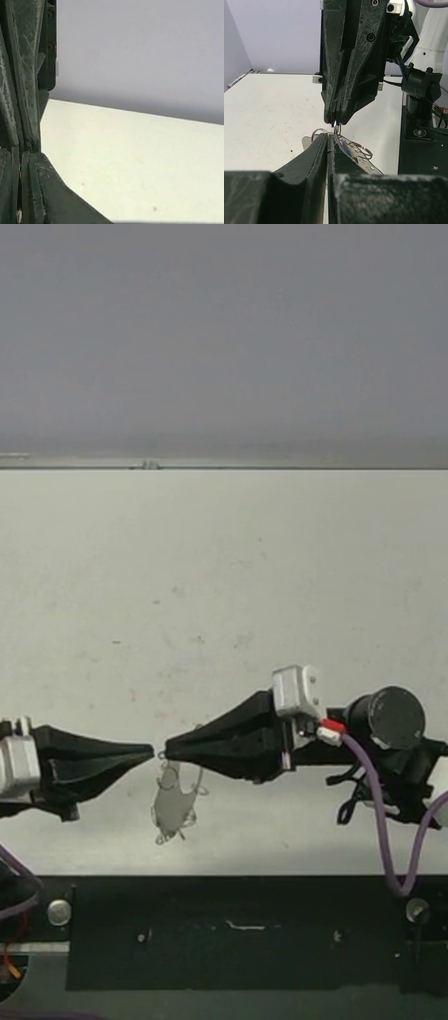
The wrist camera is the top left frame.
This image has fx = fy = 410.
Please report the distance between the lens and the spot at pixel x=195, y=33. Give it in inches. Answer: 27.3in
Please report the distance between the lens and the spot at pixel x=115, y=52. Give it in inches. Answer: 27.5in
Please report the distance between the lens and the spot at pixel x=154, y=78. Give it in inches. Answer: 28.9in
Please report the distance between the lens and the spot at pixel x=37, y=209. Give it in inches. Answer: 3.8in
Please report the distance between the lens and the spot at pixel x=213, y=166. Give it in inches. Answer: 26.2in
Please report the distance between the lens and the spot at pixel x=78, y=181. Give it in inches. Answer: 22.0in
